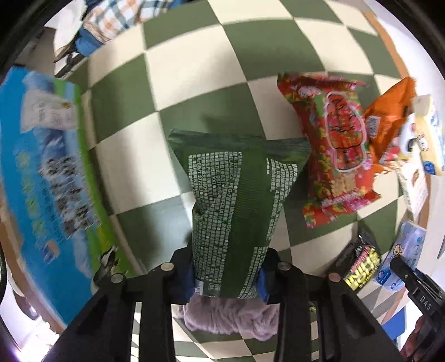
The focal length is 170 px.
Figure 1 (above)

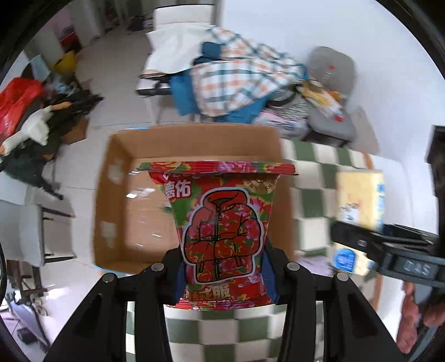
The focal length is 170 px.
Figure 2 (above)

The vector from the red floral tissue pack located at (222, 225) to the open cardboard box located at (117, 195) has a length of 12.8 inches.
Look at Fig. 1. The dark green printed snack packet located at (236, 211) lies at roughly 3.0 inches from the camera.
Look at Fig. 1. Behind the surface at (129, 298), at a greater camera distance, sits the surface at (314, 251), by 3.2 inches.
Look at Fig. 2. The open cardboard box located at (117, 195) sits 12.5 inches from the camera.
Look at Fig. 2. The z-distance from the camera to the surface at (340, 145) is 39.6 inches.
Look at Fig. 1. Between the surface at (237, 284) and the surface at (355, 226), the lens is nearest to the surface at (237, 284).
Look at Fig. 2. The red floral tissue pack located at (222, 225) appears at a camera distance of 3.4 inches.
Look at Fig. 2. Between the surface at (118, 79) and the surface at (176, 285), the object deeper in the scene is the surface at (118, 79).
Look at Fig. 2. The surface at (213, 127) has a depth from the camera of 11.9 inches.
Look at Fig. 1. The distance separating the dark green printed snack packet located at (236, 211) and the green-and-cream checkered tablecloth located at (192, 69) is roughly 5.0 inches.
